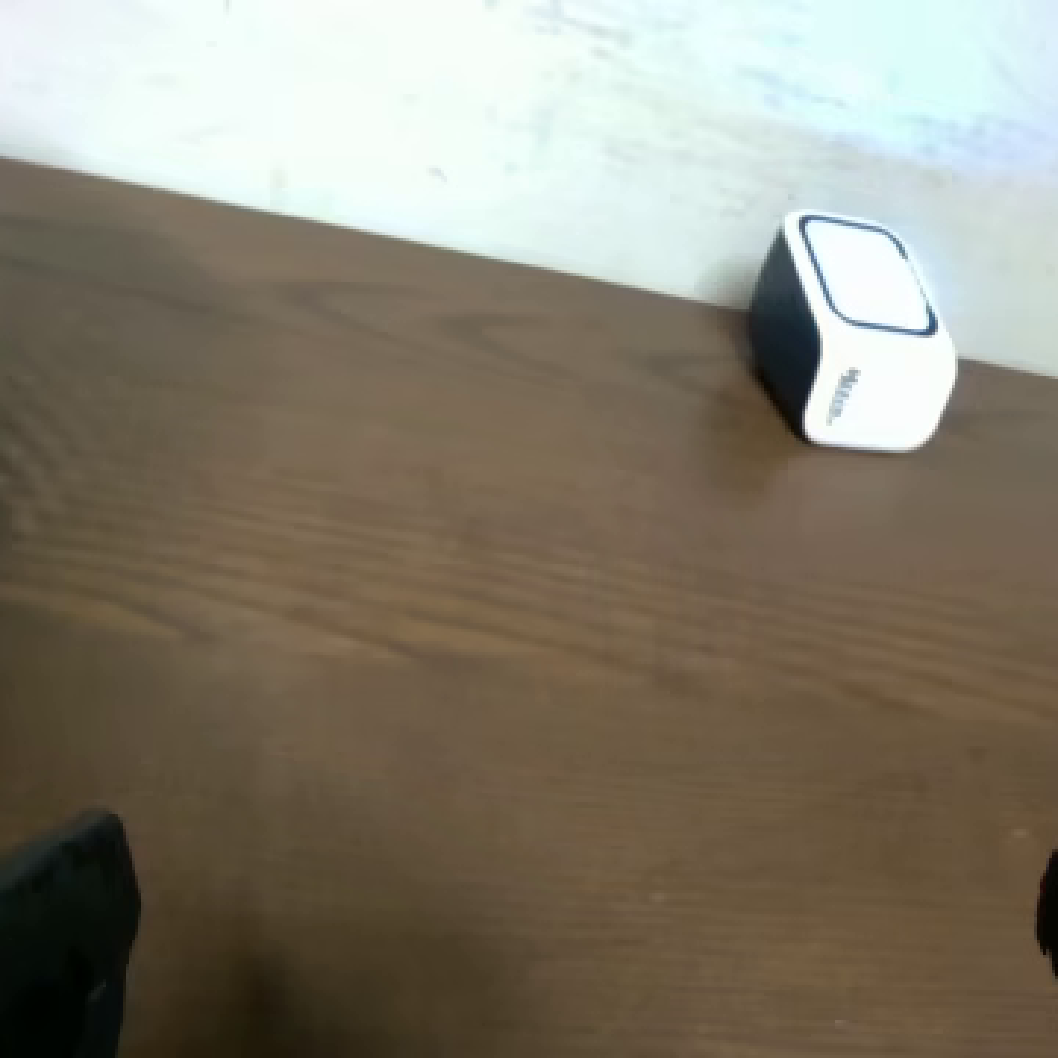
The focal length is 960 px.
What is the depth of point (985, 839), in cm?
32.9
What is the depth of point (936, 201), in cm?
59.9
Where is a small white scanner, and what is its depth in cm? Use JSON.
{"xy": [853, 351], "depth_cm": 48.2}
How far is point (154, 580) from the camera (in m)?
0.317
